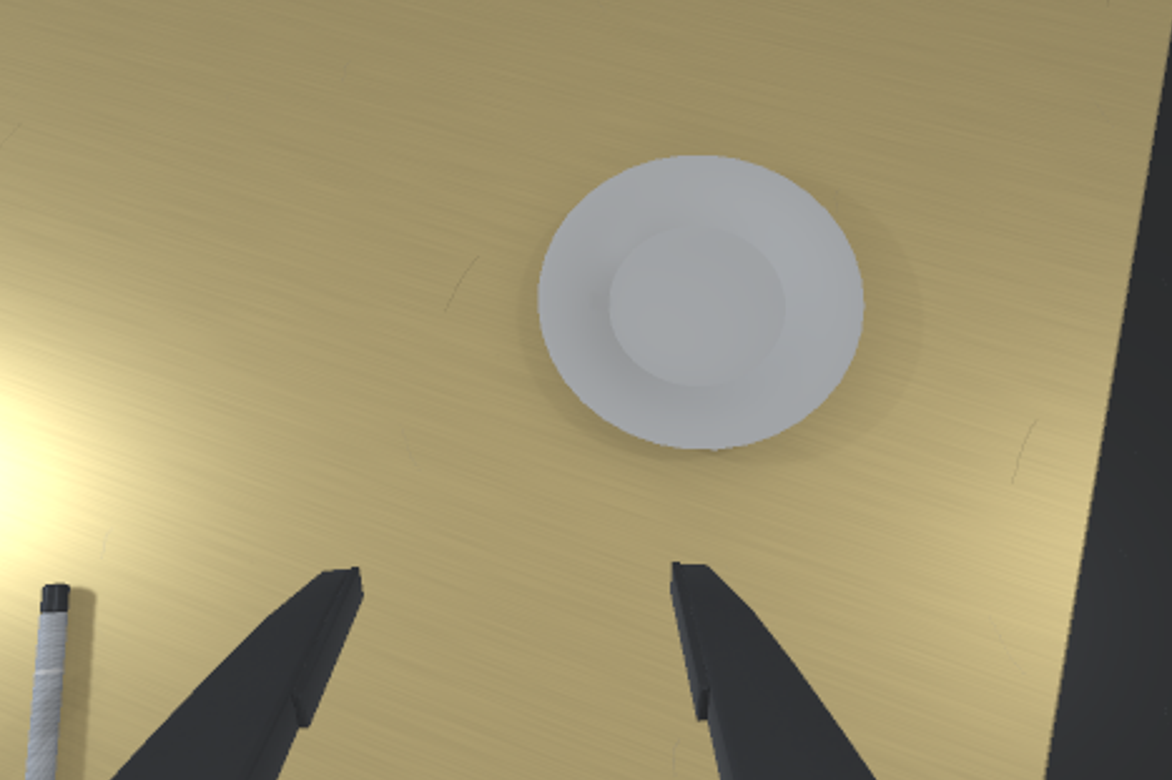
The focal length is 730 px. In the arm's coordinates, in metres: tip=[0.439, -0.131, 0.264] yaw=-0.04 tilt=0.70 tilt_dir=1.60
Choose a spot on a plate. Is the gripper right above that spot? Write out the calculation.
Plate: at (701, 302)
Spot straight below the gripper: (580, 616)
Offset right in the image ≈ 0.059 m
Offset up in the image ≈ 0.143 m
Image right, in the arm's axes = (cos(yaw), sin(yaw)) = (cos(-0.04), sin(-0.04)) = (0.999, -0.040)
Image up, in the arm's axes = (-sin(yaw), cos(yaw)) = (0.040, 0.999)
Move = offset right × image right + offset up × image up = 0.059 × (0.999, -0.040) + 0.143 × (0.040, 0.999) = (0.065, 0.140) m
New position = tip + move = (0.439, -0.131) + (0.065, 0.140) = (0.504, 0.009) m
Length of the move = √(0.065² + 0.140²) = 0.154 m
Lined up (within 0.02 m)? 0.154 ≥ 0.02, so no
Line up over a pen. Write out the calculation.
Pen: at (43, 726)
Spot straight below the gripper: (580, 616)
Offset right in the image ≈ -0.224 m
Offset up in the image ≈ -0.041 m
Image right, in the arm's axes = (cos(yaw), sin(yaw)) = (cos(-0.04), sin(-0.04)) = (0.999, -0.040)
Image up, in the arm's axes = (-sin(yaw), cos(yaw)) = (0.040, 0.999)
Move = offset right × image right + offset up × image up = -0.224 × (0.999, -0.040) + (-0.041) × (0.040, 0.999) = (-0.225, -0.032) m
New position = tip + move = (0.439, -0.131) + (-0.225, -0.032) = (0.214, -0.163) m
Length of the move = √((-0.225)² + (-0.032)²) = 0.227 m
Lined up before the move (within 0.02 m)? 0.227 ≥ 0.02, so no
